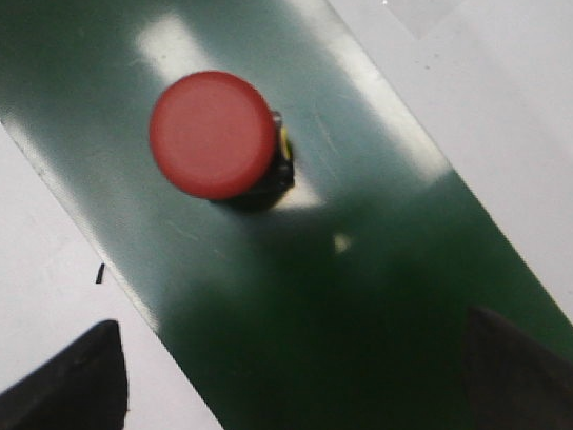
Relative to the camera, the spot at (x=313, y=47) sits at a depth of 23.0 cm.
Relative to the camera, the spot at (x=507, y=149) sits at a depth of 29.5 cm.
Relative to the camera, the spot at (x=495, y=410) sits at a depth of 10.1 cm.
Relative to the camera, the spot at (x=209, y=45) sits at a depth of 23.3 cm.
Relative to the camera, the spot at (x=132, y=203) sits at a depth of 23.2 cm.
